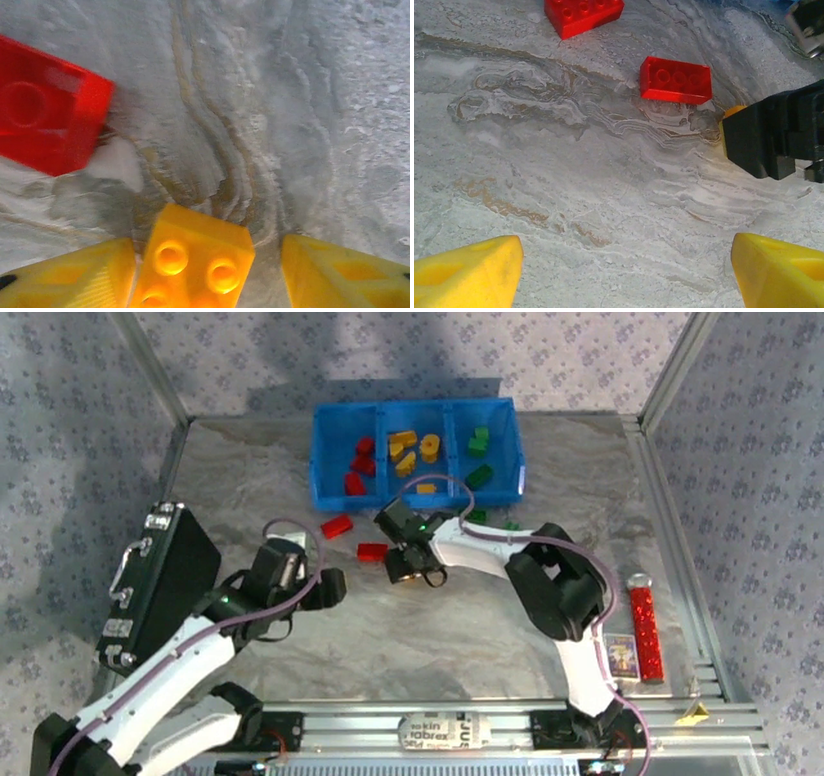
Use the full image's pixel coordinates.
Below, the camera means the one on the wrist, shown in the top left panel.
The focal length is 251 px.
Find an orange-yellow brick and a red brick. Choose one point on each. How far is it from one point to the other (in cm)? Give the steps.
Orange-yellow brick: pixel (192, 256), depth ≈ 7.4 cm
Red brick: pixel (45, 122), depth ≈ 7.1 cm
Gap in the image plane ≈ 5.8 cm
Depth gap = 7.4 - 7.1 = 0.3 cm
Straight-line distance = √(gap in the image plane² + depth gap²) = √(5.8² + 0.3²) = 5.8 cm
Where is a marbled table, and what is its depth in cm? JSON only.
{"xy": [307, 96], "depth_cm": 8.8}
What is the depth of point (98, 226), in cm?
9.5
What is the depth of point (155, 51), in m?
0.088
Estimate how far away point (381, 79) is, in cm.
8.6
